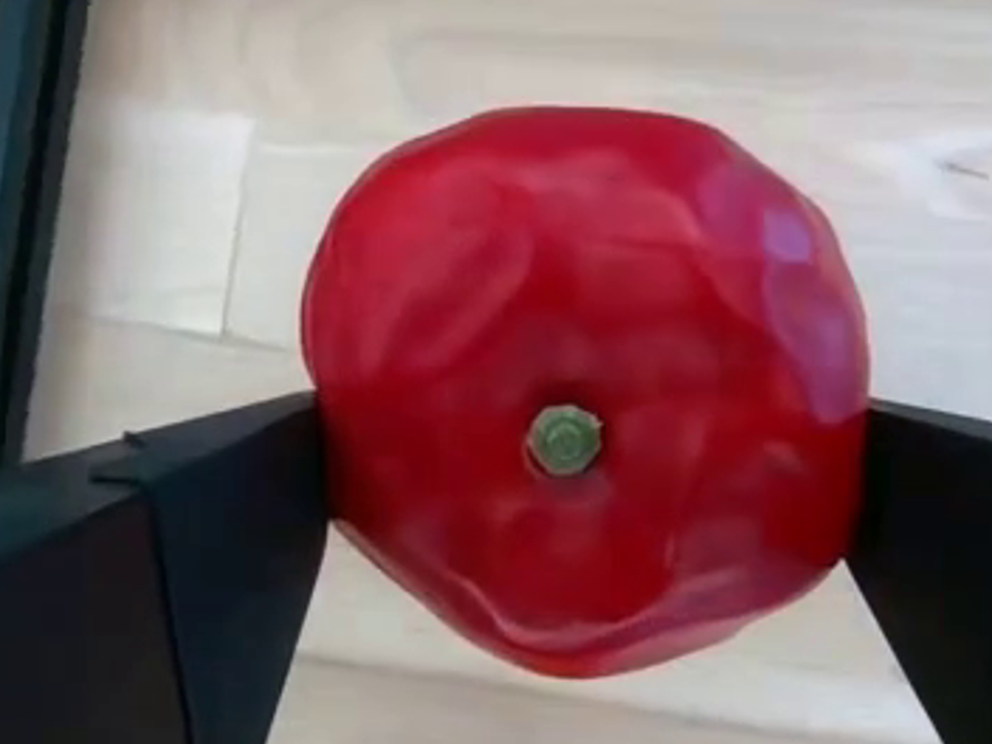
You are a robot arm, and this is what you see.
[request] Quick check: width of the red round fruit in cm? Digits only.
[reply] 5.8
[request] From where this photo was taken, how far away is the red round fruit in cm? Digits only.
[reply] 8.9
